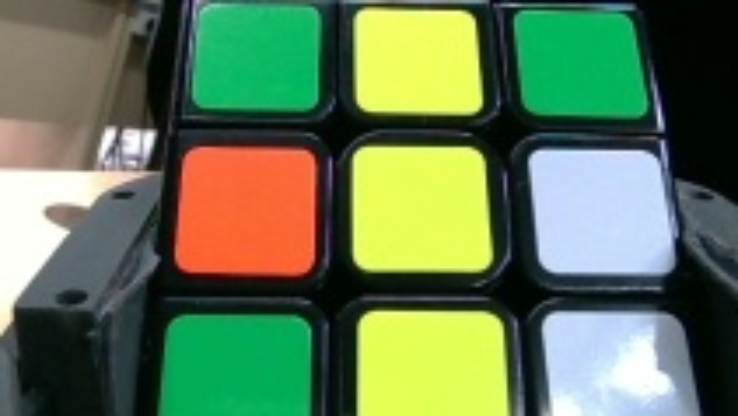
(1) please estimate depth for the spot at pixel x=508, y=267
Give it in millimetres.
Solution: 91 millimetres
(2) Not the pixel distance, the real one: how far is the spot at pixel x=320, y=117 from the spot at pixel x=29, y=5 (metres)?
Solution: 1.819 metres
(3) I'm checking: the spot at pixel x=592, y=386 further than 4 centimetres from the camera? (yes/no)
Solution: yes
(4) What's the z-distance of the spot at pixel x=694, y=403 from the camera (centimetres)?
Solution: 8.5 centimetres
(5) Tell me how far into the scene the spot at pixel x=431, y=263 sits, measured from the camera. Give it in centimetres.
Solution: 9.0 centimetres
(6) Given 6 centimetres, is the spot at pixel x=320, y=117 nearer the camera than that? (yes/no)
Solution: no
